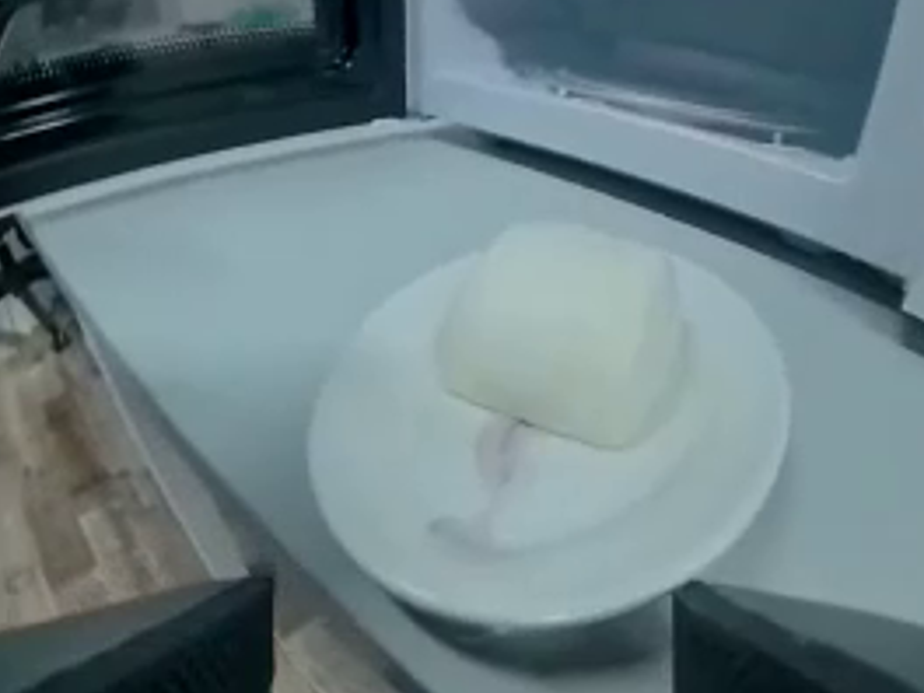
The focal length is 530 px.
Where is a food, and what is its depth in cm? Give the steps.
Position in the image: (565, 334)
Endpoints: (460, 290), (681, 368)
Size in pixels = √((681 - 460)² + (368 - 290)²) = 234 px
True size ≈ 5.9 cm
Depth = focal length × true size / size in pixels = 530 × 5.9 / 234 = 13.4 cm
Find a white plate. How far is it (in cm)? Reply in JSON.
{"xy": [456, 551], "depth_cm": 10.4}
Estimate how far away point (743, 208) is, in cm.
24.9
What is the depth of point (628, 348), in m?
0.118
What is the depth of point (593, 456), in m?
0.123
